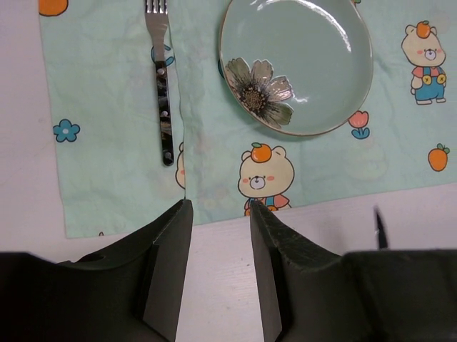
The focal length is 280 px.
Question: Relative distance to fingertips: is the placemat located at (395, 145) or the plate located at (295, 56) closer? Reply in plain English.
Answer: The fingertips lie closer to one of the placemat located at (395, 145) and the plate: the plate.

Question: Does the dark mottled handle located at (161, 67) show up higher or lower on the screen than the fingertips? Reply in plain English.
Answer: In the photo, the dark mottled handle located at (161, 67) appears higher than the fingertips.

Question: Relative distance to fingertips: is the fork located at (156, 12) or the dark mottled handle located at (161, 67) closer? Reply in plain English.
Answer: The fingertips lie closer to one of the fork located at (156, 12) and the dark mottled handle: the dark mottled handle.

